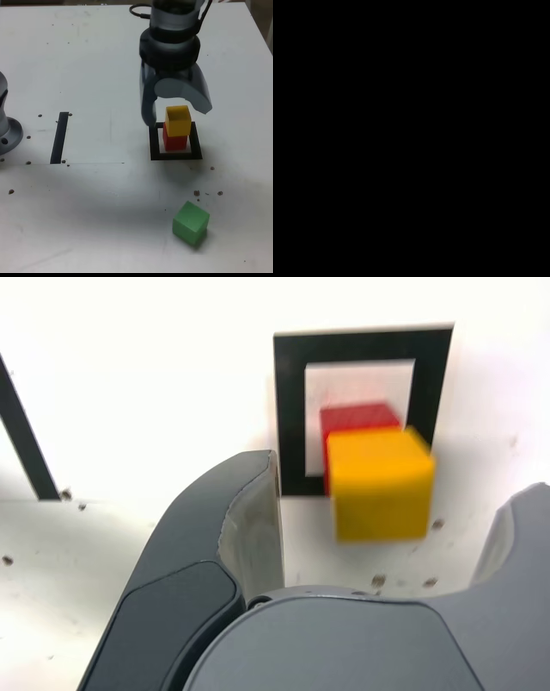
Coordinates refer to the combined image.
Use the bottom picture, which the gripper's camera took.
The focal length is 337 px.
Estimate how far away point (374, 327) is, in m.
0.182
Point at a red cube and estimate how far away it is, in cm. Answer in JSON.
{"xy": [357, 420], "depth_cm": 17.7}
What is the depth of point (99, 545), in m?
0.275
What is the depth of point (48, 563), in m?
0.290
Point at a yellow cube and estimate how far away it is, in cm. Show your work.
Position in the image: (381, 484)
Edge pixels: (328, 486), (433, 481)
Size in the image = √((433 - 328)² + (486 - 481)²) = 105 px
True size ≈ 4.1 cm
Depth = focal length × true size / size in the image = 337 × 4.1 / 105 = 13.2 cm
